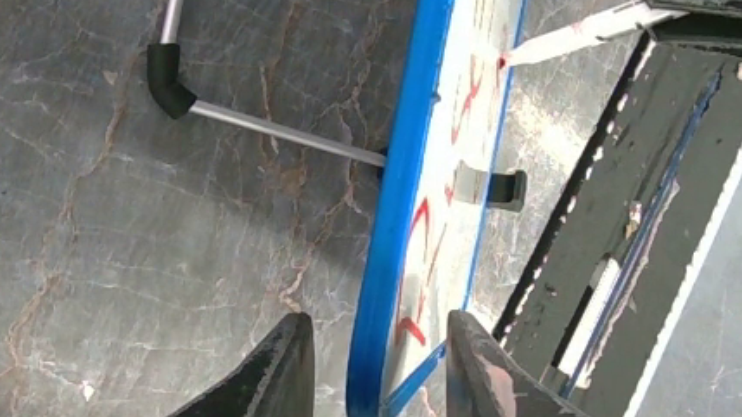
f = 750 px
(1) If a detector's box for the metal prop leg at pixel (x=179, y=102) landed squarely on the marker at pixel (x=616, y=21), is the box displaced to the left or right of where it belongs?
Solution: right
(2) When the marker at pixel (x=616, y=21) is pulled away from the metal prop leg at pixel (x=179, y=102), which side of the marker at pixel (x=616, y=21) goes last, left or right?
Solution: left
